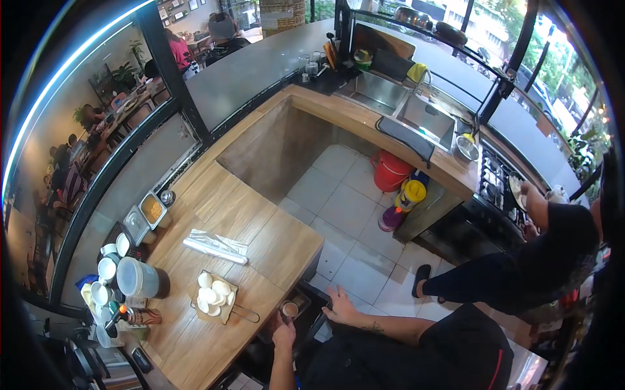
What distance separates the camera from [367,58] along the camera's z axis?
1140 mm

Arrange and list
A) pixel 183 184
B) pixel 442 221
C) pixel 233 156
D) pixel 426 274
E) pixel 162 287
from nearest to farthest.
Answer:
pixel 162 287
pixel 183 184
pixel 233 156
pixel 442 221
pixel 426 274

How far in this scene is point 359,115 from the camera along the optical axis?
946mm

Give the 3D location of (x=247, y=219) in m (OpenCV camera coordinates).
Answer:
(-0.231, 0.082, 0.708)

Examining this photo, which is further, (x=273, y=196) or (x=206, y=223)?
(x=273, y=196)

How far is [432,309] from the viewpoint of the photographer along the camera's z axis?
1.236 m

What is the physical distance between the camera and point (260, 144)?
3.606ft

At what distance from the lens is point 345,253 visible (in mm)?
1535

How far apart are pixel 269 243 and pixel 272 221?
81mm

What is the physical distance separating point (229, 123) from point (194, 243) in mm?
601

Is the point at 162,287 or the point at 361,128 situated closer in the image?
the point at 162,287

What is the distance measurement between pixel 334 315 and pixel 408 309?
1.103 meters

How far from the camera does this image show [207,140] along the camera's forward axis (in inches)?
33.19

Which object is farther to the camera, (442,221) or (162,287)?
(442,221)

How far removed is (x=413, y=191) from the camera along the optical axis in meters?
1.297

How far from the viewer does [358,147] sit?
75.38 inches

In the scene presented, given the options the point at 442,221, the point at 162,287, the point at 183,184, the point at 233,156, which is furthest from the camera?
the point at 442,221

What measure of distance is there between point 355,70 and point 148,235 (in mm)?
1603

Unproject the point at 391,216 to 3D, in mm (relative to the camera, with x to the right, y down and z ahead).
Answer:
(624, 150, 1467)

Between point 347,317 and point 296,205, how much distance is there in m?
1.201

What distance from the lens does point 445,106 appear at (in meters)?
1.066

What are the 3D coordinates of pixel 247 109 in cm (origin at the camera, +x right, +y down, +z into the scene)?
(-33.0, -45.8, 93.7)

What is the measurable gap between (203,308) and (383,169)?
59.60 inches
